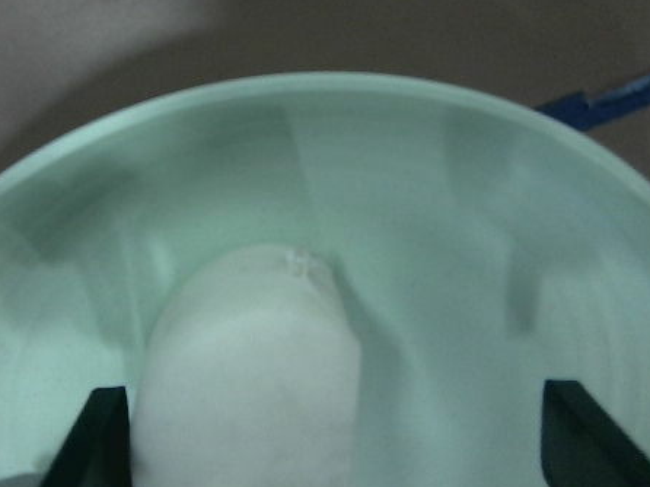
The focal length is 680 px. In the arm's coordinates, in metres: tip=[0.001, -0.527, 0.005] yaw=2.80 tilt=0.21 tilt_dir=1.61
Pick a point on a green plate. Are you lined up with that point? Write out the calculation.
Green plate: at (504, 258)
Going straight down, the gripper lands at: (324, 379)
Gap right in the picture ~ 0.042 m
Gap up in the picture ~ 0.033 m
Picture right, in the arm's axes = (cos(yaw), sin(yaw)) = (cos(2.80), sin(2.80)) = (-0.942, 0.335)
Picture up, in the arm's axes = (-sin(yaw), cos(yaw)) = (-0.335, -0.942)
Move = gap right * picture right + gap up * picture up = 0.042 * (-0.942, 0.335) + 0.033 * (-0.335, -0.942) = (-0.051, -0.017) m
Goal = tip + move = (0.001, -0.527) + (-0.051, -0.017) = (-0.050, -0.544) m
Distance to move = sqrt((-0.051)**2 + (-0.017)**2) = 0.054 m
Lined up (within 0.02 m)? 0.054 >= 0.02, so no
